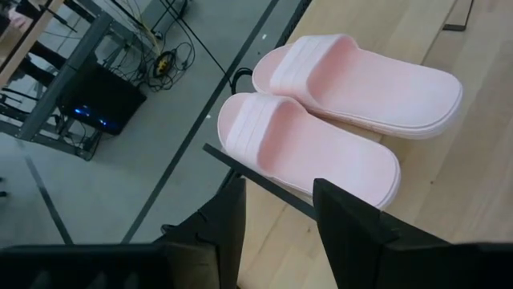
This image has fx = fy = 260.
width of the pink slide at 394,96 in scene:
9 cm
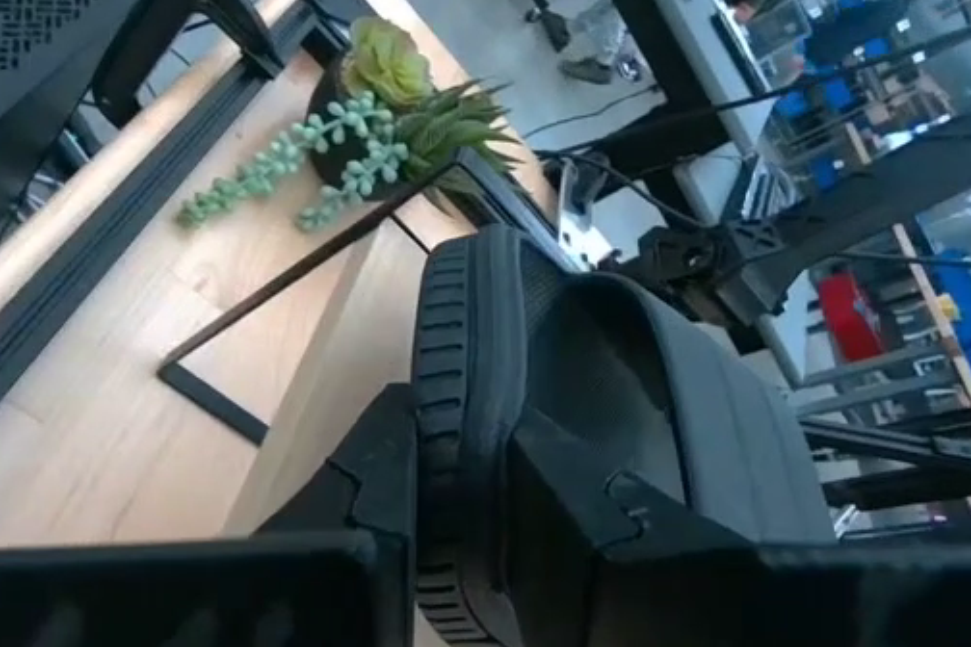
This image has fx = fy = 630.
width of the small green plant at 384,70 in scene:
5 cm
